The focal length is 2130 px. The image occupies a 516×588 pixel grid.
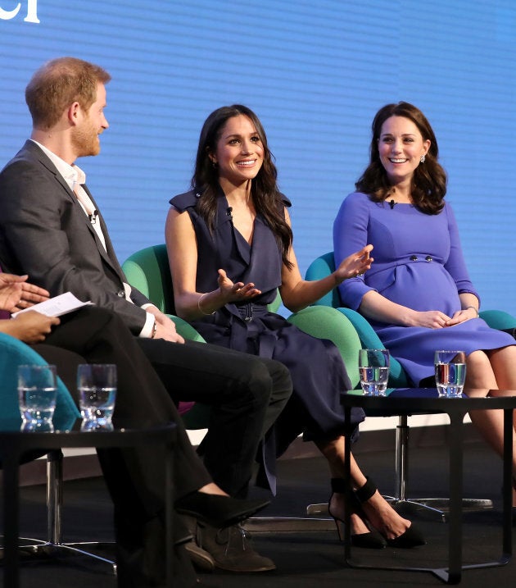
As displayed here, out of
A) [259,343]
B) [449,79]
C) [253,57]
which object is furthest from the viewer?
[449,79]

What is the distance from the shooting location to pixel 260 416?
558cm

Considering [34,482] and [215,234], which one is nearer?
[215,234]

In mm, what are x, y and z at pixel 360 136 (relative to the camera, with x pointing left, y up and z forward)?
(-533, 815, 11039)

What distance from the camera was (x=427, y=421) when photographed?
1137 cm

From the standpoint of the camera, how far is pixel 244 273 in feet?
22.9

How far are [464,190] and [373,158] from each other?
3671mm

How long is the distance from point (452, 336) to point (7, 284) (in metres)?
2.42

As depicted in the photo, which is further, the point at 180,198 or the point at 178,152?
the point at 178,152

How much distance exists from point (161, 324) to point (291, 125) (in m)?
4.41

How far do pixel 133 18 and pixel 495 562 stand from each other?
4.07 metres

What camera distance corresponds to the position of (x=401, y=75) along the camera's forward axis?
37.1 ft

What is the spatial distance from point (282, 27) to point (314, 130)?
0.60 metres

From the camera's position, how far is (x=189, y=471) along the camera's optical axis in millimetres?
4613

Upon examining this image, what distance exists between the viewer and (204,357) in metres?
5.47

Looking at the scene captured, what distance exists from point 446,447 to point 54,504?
5968 mm

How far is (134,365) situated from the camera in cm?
474

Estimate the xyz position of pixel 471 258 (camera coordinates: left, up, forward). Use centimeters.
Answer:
(-121, 20, 1205)

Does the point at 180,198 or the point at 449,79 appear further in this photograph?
the point at 449,79

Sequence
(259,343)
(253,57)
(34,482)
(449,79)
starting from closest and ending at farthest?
1. (259,343)
2. (34,482)
3. (253,57)
4. (449,79)

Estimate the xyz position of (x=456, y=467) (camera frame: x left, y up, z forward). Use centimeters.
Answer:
(-48, -42, 517)

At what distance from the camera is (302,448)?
10.6 metres

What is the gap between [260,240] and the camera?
7.09 metres
